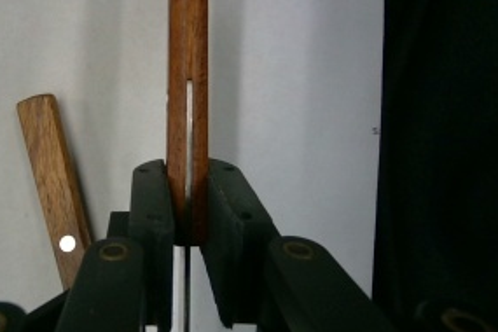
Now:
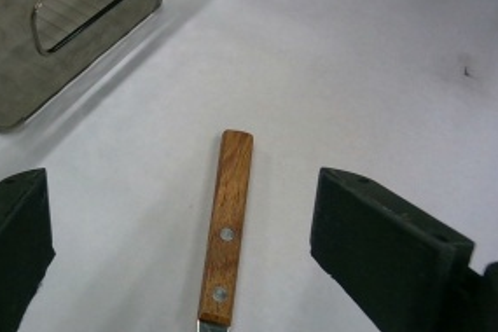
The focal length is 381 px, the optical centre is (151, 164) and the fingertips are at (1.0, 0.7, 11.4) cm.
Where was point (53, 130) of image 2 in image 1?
out of view
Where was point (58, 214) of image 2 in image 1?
out of view
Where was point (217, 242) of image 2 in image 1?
[60, 255]
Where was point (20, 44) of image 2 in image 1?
out of view
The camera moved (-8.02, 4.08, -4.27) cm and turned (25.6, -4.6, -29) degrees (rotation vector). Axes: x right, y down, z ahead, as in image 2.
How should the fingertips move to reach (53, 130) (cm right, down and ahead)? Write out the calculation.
Match in image 1: out of view, so can't triangulate
Depth by eye ≈ 20.5 cm
Right of the camera = (x - centre x) * depth / focal length = (53 - 151) * 20.5 / 381 = -5.3 cm
Down from the camera = (y - centre y) * depth / focal length = (130 - 164) * 20.5 / 381 = -1.8 cm
From the fingertips = (right, down, depth) - fingertips = (-5.3, -1.8, 20.5) - (1.0, 0.7, 11.4) = (-6.3, -2.5, 9.1) cm
Between the fingers? no
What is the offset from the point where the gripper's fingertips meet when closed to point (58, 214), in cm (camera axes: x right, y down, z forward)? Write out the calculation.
Match in image 1: out of view, so can't triangulate
Depth by eye ≈ 18.0 cm
Right of the camera = (x - centre x) * depth / focal length = (58 - 151) * 18.0 / 381 = -4.4 cm
Down from the camera = (y - centre y) * depth / focal length = (214 - 164) * 18.0 / 381 = 2.4 cm
From the fingertips = (right, down, depth) - fingertips = (-4.4, 2.4, 18.0) - (1.0, 0.7, 11.4) = (-5.4, 1.7, 6.6) cm
Between the fingers? no
